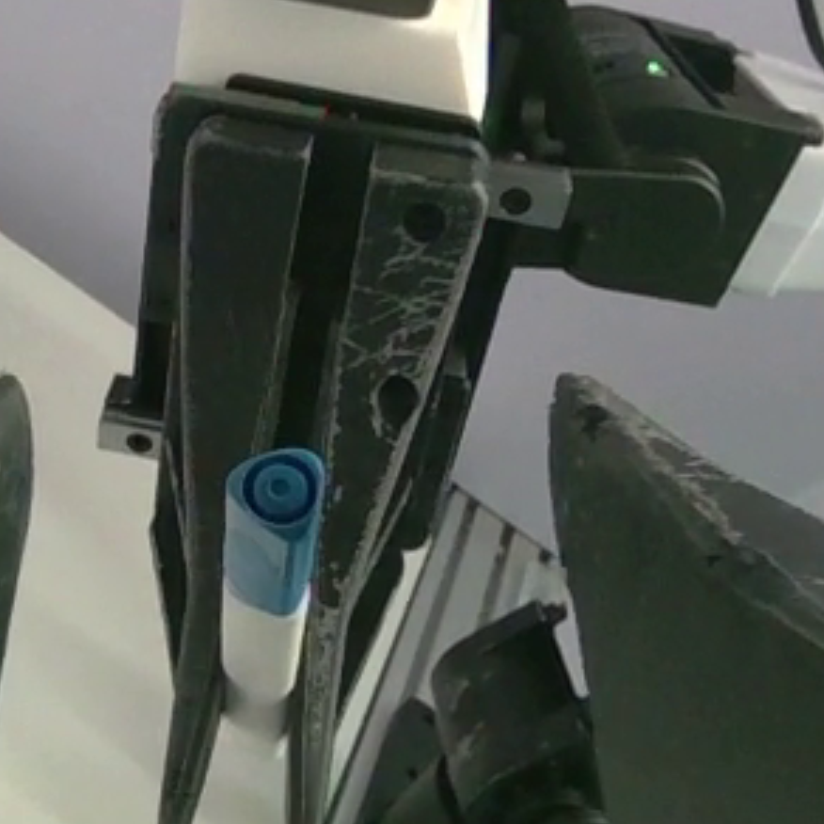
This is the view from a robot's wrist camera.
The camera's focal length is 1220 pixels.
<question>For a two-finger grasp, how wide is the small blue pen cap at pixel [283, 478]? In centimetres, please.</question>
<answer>1.2 cm</answer>
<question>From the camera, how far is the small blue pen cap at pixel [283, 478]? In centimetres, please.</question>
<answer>16.2 cm</answer>
